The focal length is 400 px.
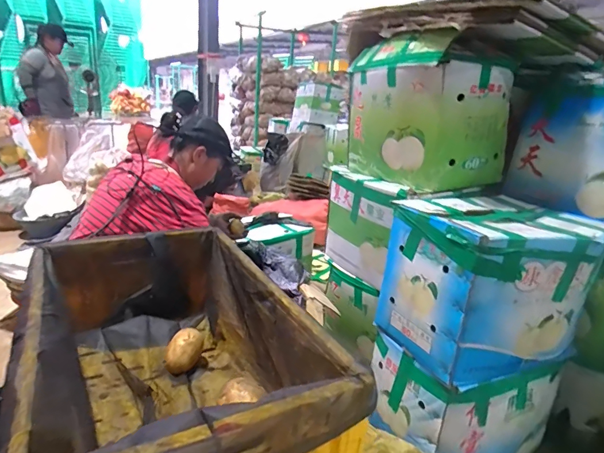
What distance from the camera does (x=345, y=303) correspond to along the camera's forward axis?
1.531 meters

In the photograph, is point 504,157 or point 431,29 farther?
point 504,157

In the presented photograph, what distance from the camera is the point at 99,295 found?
864 mm

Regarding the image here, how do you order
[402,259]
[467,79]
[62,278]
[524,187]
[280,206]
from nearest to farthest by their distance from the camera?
1. [62,278]
2. [402,259]
3. [467,79]
4. [524,187]
5. [280,206]

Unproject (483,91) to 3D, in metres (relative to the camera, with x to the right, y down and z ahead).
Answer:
(0.512, -0.384, 1.195)

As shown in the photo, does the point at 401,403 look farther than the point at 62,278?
Yes

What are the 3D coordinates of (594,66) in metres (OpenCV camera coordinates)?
(0.797, -0.439, 1.178)

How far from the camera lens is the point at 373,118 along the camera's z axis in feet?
4.516

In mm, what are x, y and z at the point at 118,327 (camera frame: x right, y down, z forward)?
(-389, 213, 825)

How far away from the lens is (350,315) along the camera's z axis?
59.51 inches

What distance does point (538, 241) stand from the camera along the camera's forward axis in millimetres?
873

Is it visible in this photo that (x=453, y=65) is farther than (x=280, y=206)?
No

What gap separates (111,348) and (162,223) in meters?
0.438

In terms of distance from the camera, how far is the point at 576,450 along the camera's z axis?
126.4cm

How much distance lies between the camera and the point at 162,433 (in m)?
0.398

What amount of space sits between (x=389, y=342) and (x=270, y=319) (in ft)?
1.723

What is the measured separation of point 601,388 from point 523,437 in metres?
0.341

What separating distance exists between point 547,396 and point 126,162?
1.383 meters

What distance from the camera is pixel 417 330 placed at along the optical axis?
100.5 centimetres

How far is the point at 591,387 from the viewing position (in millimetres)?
1257

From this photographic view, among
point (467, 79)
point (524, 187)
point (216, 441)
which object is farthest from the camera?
point (524, 187)

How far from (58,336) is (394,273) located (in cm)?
79.2

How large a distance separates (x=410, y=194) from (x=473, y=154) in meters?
0.225
